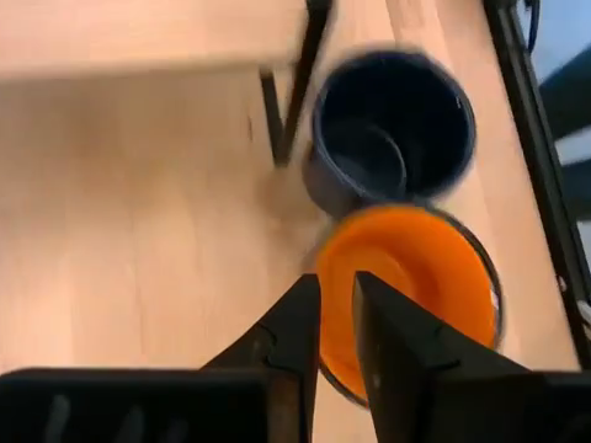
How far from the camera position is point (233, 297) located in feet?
0.951

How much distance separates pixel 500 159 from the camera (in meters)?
0.345

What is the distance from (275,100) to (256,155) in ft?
0.164

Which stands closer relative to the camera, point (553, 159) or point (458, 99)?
point (458, 99)

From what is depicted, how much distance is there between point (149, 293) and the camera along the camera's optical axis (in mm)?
281

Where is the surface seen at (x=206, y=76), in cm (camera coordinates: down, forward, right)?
(-11.6, 32.0, -7.2)

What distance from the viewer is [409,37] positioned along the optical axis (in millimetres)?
355

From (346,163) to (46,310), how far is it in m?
0.242

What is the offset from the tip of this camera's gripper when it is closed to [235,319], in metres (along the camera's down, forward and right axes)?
(0.050, 0.177, -0.052)

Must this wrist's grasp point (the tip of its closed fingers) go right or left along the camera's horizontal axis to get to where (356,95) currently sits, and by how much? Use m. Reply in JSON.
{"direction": "right", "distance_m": 0.035}

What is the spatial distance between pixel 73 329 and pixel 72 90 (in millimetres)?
178

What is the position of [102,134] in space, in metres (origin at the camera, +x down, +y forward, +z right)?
(-0.065, 0.298, -0.146)

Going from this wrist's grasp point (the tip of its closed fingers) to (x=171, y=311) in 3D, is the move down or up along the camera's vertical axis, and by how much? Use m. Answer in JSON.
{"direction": "down", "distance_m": 0.044}

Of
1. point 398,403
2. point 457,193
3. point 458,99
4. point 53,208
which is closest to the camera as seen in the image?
point 398,403

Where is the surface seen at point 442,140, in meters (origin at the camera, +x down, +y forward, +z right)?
(-0.055, 0.274, 0.100)

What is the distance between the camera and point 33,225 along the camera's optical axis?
277mm

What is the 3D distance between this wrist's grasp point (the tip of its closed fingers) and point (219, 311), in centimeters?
19.3

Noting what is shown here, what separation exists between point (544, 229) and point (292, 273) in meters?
0.221

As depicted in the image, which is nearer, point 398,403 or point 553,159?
point 398,403

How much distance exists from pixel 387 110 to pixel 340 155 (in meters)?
0.049

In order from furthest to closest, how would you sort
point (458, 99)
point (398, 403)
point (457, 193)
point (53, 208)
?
point (457, 193), point (53, 208), point (458, 99), point (398, 403)

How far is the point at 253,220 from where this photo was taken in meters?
0.303

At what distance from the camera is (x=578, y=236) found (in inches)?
13.28

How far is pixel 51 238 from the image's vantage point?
278 millimetres

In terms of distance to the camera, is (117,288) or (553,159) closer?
(117,288)

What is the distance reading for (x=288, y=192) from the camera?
313 mm

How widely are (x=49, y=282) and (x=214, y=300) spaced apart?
0.114 m
